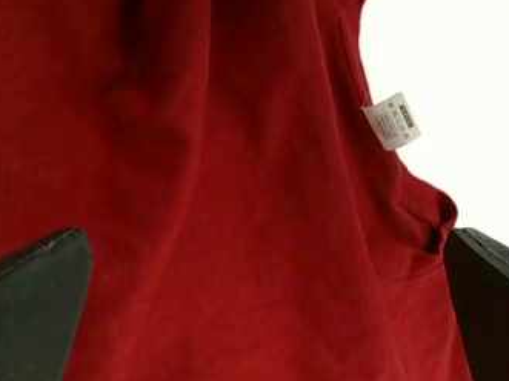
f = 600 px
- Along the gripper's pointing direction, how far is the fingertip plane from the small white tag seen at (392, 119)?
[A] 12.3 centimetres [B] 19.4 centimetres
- [A]
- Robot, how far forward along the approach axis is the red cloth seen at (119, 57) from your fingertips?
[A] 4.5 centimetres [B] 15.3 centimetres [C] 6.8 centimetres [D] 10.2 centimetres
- [C]
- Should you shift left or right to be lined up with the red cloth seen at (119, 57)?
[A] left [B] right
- [A]
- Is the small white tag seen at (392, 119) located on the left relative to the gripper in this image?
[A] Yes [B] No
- [B]
